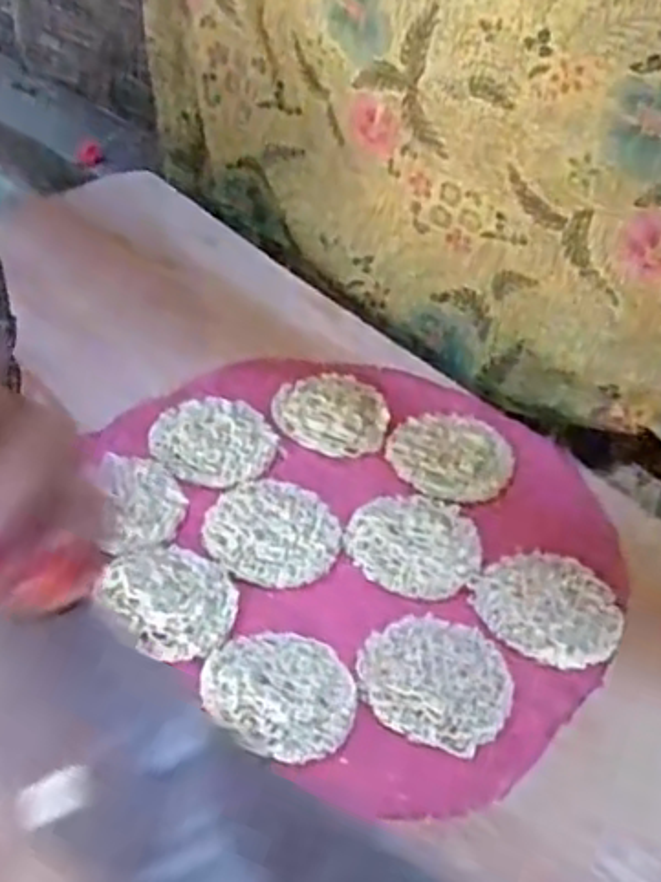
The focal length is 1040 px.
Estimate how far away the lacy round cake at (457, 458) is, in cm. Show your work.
Edges: (385, 458), (515, 458)
Actual size ≈ 8.6 cm
Size in the image = 515 - 385 = 130 px
Depth = focal length * actual size / size in the image = 1040 * 8.6 / 130 = 68.8 cm
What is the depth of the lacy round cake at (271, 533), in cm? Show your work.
Edges: (201, 532), (342, 532)
Actual size ≈ 8.6 cm
Size in the image = 342 - 201 = 141 px
Depth = focal length * actual size / size in the image = 1040 * 8.6 / 141 = 63.4 cm
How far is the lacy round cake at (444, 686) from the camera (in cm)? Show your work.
Edges: (358, 684), (514, 684)
Actual size ≈ 8.5 cm
Size in the image = 514 - 358 = 156 px
Depth = focal length * actual size / size in the image = 1040 * 8.5 / 156 = 56.7 cm
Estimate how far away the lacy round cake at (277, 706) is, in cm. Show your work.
Edges: (200, 696), (357, 696)
Actual size ≈ 8.3 cm
Size in the image = 357 - 200 = 157 px
Depth = focal length * actual size / size in the image = 1040 * 8.3 / 157 = 55.0 cm
